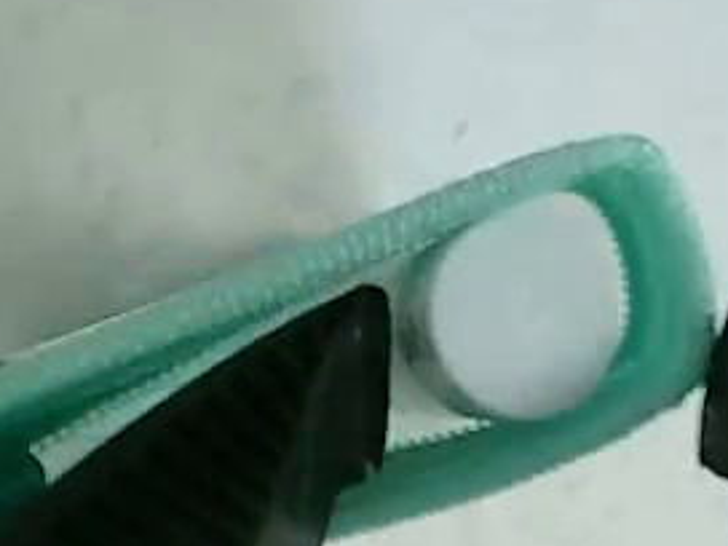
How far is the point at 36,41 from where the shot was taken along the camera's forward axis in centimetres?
32.8

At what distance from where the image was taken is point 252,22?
335mm

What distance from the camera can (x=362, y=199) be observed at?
33.1 centimetres

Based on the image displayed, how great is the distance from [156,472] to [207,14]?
24.6cm

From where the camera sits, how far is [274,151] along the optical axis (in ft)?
1.084

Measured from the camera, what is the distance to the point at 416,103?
1.106 ft

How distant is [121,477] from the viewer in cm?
10.5

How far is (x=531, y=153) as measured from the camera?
0.339m

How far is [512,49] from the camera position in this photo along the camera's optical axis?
34.3cm

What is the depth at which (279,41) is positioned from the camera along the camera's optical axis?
0.335 m

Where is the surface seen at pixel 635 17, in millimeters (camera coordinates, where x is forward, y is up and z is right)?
(349, 76, 81)

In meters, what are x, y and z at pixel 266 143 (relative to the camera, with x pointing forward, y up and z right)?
(0.331, 0.035, -0.027)

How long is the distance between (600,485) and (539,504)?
18 mm

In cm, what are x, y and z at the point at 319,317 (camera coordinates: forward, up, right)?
(12.9, -0.5, -0.5)

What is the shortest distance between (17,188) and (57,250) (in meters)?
0.019
